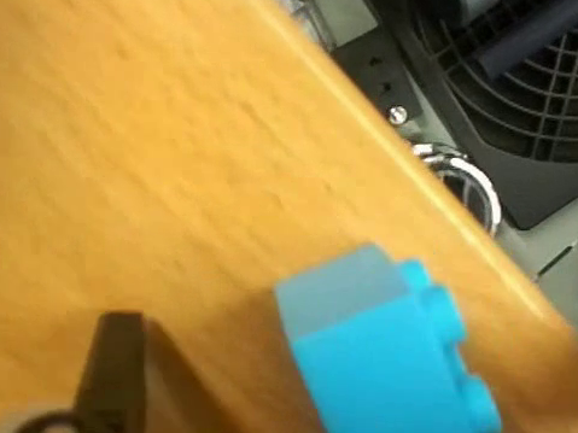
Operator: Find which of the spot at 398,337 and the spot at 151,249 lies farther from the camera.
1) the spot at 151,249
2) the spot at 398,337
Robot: 1
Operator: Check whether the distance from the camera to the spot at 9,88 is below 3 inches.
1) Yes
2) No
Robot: 2
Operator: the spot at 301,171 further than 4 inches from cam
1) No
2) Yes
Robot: 2
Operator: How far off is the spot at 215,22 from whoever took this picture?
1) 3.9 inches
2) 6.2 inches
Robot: 2
